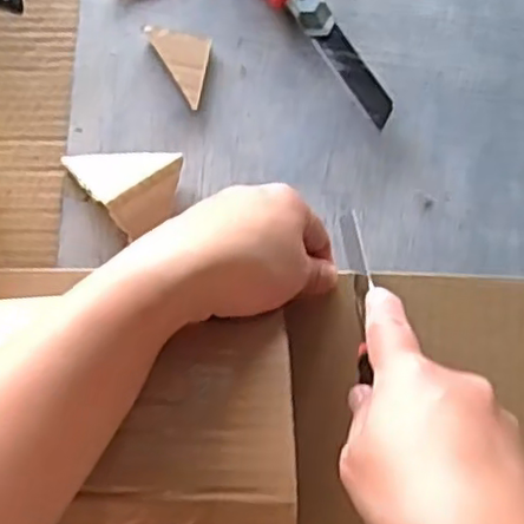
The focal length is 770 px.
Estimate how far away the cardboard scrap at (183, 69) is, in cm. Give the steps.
Opposite edges: (191, 34), (191, 111)
Real size ~ 4.4 cm
Size in the image = 111 - 34 = 77 px
Depth = focal length * real size / size in the image = 770 * 4.4 / 77 = 44.0 cm
